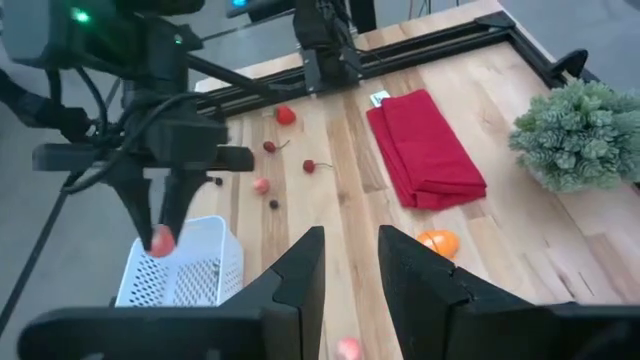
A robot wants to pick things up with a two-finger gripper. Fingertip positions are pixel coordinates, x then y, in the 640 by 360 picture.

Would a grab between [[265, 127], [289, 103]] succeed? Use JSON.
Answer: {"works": false, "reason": "slips"}

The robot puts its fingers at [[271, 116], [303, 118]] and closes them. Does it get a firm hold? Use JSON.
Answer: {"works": true}

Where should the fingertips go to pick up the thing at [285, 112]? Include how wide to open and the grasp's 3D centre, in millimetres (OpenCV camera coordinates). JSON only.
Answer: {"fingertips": [[274, 127], [298, 110]], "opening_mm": 62, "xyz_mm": [-72, -131, 684]}

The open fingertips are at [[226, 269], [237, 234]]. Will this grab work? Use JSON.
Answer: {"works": false, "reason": "too_narrow"}

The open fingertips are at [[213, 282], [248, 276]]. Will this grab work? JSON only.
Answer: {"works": true}

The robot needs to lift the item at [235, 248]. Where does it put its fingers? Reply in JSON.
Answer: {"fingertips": [[214, 265], [248, 263]]}

